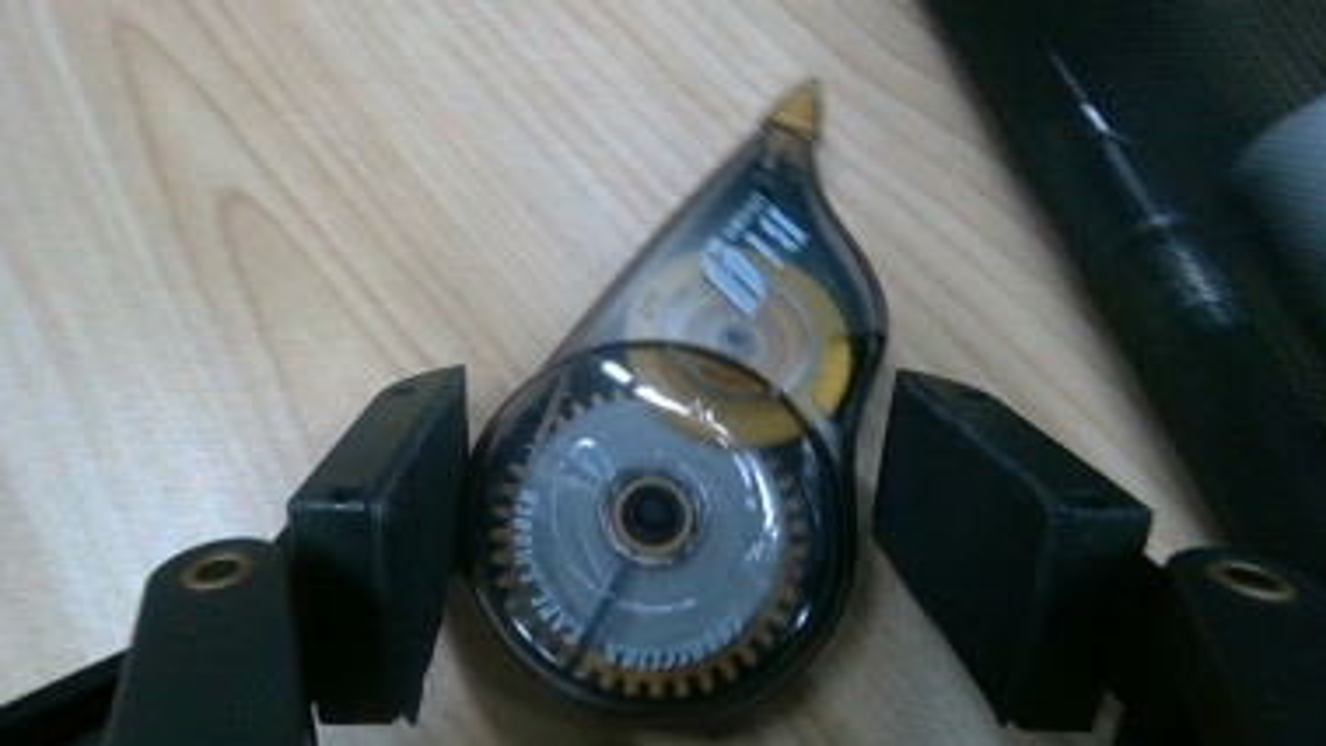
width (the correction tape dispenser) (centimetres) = 4.1
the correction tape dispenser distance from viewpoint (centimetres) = 8.2
